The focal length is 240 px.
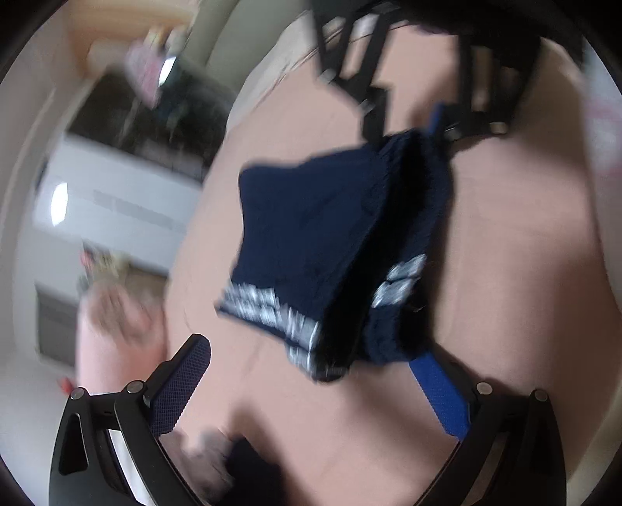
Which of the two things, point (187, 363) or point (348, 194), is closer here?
point (187, 363)

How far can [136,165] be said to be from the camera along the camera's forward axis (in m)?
1.526

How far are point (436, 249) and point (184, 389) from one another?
0.144m

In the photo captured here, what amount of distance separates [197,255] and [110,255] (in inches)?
59.97

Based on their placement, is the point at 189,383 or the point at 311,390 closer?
the point at 189,383

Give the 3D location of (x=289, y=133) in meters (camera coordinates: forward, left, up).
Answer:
(0.368, 0.031, 0.230)

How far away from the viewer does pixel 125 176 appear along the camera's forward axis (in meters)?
1.480

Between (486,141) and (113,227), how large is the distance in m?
2.211

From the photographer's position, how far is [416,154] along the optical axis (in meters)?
0.124

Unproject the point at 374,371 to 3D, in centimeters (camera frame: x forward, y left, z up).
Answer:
(12.7, -4.0, -6.3)

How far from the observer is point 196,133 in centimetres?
185.6

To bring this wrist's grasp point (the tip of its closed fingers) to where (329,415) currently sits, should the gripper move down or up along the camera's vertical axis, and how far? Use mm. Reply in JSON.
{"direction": "down", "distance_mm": 69}

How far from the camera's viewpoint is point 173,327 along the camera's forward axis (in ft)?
2.408

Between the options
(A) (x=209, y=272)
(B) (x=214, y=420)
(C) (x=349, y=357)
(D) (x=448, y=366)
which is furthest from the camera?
(A) (x=209, y=272)

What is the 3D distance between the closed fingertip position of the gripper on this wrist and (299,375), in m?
0.072

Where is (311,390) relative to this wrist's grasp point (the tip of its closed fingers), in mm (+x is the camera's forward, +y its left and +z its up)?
(31, -4, -59)

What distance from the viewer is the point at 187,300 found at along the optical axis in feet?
2.094

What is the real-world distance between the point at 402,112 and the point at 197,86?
2.646m

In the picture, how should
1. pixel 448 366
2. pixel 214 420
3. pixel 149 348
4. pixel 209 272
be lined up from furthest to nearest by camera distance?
pixel 149 348 → pixel 209 272 → pixel 214 420 → pixel 448 366

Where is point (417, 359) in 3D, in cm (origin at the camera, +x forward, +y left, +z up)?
(9.5, -5.1, -4.3)

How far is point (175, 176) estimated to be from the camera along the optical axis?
5.778 ft

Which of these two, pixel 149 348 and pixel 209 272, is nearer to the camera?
pixel 209 272

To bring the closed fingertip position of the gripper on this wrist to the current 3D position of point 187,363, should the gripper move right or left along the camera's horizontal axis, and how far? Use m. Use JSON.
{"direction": "left", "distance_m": 0.053}

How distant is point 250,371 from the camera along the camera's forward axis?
24.0 cm

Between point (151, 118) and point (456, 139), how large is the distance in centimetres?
249.5

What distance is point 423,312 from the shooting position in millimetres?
114

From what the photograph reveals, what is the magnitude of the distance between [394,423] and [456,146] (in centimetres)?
17.2
